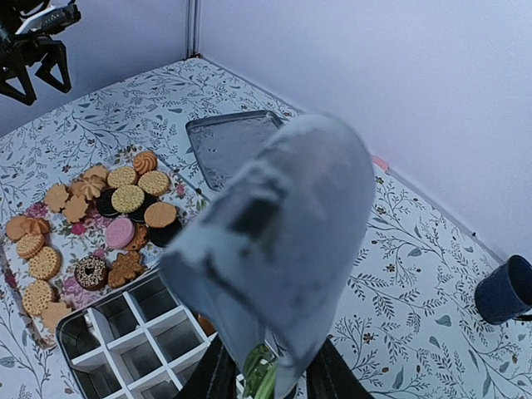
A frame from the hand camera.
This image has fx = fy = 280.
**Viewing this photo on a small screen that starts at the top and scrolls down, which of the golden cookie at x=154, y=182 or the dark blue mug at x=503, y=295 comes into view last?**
The dark blue mug

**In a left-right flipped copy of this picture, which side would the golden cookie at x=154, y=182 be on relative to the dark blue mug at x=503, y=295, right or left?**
Right

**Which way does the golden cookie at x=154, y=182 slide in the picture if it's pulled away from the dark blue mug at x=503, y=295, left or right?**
Left

